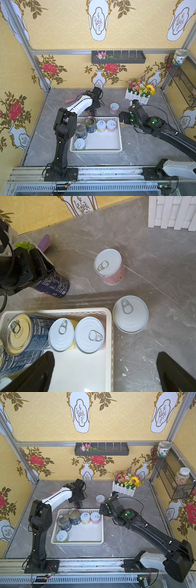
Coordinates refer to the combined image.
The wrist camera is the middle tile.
Must the end effector translate rightward to align with the dark-labelled can seen at (x=55, y=285)? True or false? false
Compute the lateral displacement of the white perforated basket seen at (x=110, y=348) from the center of the fingertips. Answer in a sentence. Lining my fingers up with the white perforated basket seen at (x=110, y=348) takes a sideways move of 13mm right.
Going 35mm along the direction the fingers point: short of the white perforated basket seen at (x=110, y=348) still? True or false? true
Does the pink can seen at (x=108, y=266) lie on the left-hand or right-hand side of the gripper? Answer in a sentence. To reach the pink can seen at (x=108, y=266), the hand has to go right.
depth of the pink can seen at (x=108, y=266)
Answer in a sentence. Measured from the camera, the pink can seen at (x=108, y=266) is 288mm away.
If the end effector travels 180mm straight along where it's pointed, does it stop short of the dark-labelled can seen at (x=55, y=285)? True or false? true
Identify whether the end effector should move up or down in the wrist image to point at the pink can seen at (x=108, y=266). Answer in a sentence. Seen from the hand camera, aiming at the pink can seen at (x=108, y=266) calls for a shift up.
